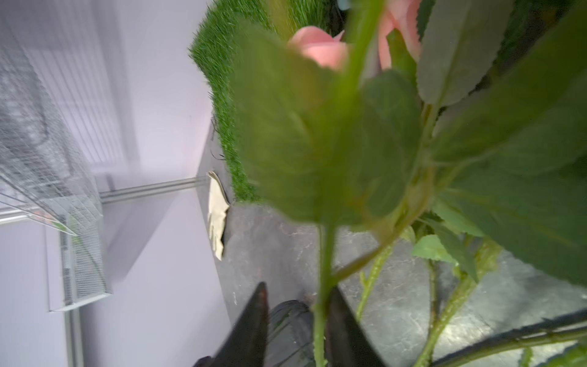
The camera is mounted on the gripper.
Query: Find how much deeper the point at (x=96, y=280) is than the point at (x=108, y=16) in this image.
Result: Around 23.4 centimeters.
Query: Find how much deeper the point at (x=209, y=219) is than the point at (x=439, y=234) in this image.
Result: Around 55.8 centimeters.
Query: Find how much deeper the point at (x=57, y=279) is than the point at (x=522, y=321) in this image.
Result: Around 39.7 centimeters.
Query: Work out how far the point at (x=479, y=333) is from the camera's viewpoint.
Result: Around 13.7 centimeters.
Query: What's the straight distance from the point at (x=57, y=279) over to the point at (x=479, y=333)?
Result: Around 82.2 centimeters.
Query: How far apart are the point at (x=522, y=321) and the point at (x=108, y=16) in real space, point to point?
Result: Around 53.9 centimeters.
